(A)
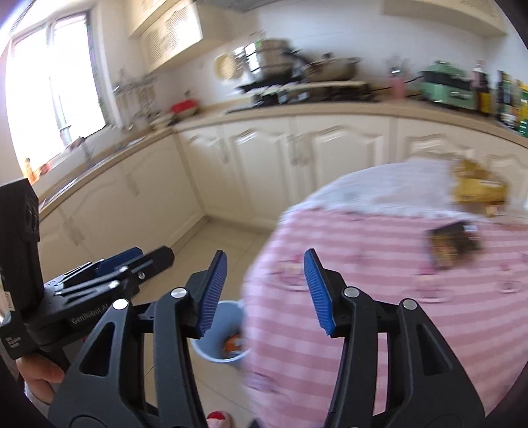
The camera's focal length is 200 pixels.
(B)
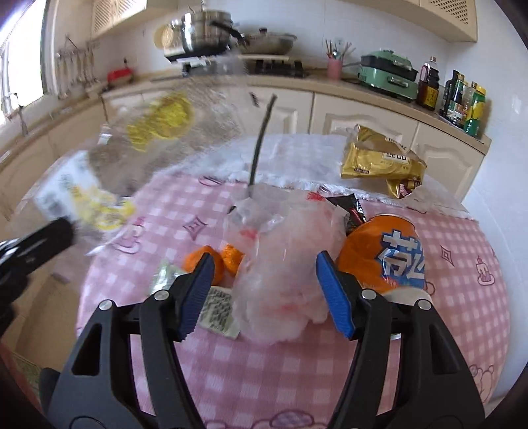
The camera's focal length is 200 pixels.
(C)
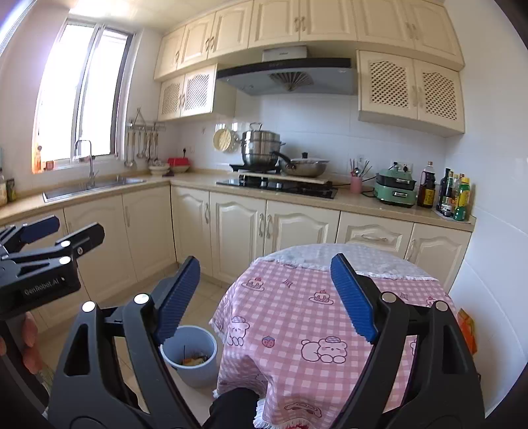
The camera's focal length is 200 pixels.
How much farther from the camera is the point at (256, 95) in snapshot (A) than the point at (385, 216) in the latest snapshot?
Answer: 17.5 cm.
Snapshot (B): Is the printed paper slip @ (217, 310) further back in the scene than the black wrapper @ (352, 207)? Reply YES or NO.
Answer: NO.
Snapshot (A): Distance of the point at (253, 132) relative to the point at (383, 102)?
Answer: Approx. 59.3 cm.
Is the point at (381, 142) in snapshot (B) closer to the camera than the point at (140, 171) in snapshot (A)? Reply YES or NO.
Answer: YES.
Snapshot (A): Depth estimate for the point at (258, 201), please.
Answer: Approx. 117.3 cm.
